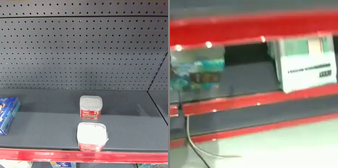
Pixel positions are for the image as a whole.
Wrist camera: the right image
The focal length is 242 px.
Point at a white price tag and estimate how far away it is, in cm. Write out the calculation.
Pixel: (305, 62)
Edge pixels: (275, 67), (335, 57)
Apparent size = sqrt((335 - 275)**2 + (67 - 57)**2) = 61 px
Actual size ~ 18.8 cm
Distance from the camera = focal length * actual size / apparent size = 242 * 18.8 / 61 = 74.6 cm
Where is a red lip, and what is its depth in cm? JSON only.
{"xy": [302, 25], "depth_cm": 33.0}
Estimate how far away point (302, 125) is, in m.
1.272
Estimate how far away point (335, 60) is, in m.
0.791
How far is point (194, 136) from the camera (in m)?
1.087
